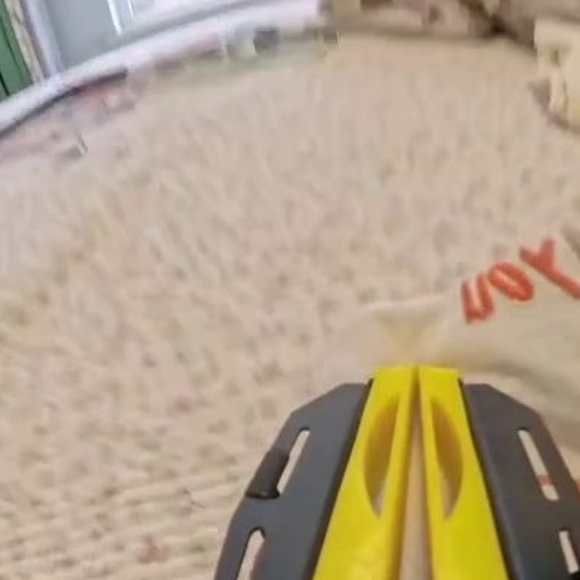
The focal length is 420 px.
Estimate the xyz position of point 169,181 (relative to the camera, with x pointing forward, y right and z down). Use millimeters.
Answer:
(481, -141, -124)

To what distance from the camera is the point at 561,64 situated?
40.5 cm

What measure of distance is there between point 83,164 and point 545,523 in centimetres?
73.0

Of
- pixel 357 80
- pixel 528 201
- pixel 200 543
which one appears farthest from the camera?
pixel 357 80

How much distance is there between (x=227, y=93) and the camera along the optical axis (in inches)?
27.09

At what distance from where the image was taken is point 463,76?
57.1 cm

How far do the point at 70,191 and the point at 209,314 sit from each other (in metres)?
0.409

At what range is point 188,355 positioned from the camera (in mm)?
269

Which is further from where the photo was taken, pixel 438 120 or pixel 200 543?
pixel 438 120

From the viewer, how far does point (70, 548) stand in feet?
0.637

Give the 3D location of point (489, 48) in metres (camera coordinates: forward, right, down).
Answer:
(0.682, 0.338, -0.485)

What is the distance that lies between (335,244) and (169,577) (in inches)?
9.47

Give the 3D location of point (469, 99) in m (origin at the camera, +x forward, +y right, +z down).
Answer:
(0.495, 0.217, -0.261)

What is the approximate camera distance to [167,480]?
207mm

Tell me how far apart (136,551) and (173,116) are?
0.643m

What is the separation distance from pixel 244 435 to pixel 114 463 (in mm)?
83

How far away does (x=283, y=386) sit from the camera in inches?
9.10

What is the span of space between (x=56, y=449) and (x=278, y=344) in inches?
6.42

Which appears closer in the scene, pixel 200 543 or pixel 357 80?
pixel 200 543

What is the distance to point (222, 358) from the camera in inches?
10.20

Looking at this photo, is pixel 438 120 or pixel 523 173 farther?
pixel 438 120

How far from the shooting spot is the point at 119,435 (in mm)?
238

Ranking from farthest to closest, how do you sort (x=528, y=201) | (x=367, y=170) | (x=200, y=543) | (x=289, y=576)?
(x=367, y=170)
(x=528, y=201)
(x=200, y=543)
(x=289, y=576)
